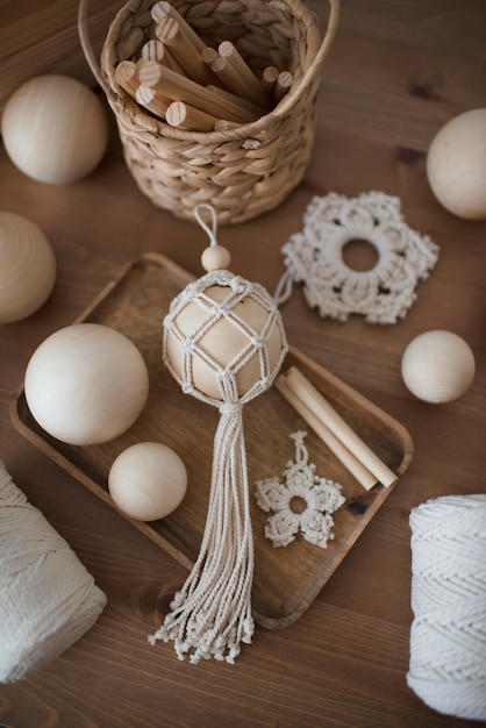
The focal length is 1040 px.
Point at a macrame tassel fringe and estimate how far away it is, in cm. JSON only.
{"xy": [219, 559], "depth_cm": 52.7}
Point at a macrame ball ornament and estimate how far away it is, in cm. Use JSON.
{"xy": [226, 379], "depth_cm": 51.3}
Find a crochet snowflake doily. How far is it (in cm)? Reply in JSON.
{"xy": [344, 280], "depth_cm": 58.5}
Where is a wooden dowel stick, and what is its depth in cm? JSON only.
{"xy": [337, 425], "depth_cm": 54.6}
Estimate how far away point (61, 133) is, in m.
0.56
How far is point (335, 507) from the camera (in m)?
0.54
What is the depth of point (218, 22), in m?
0.56
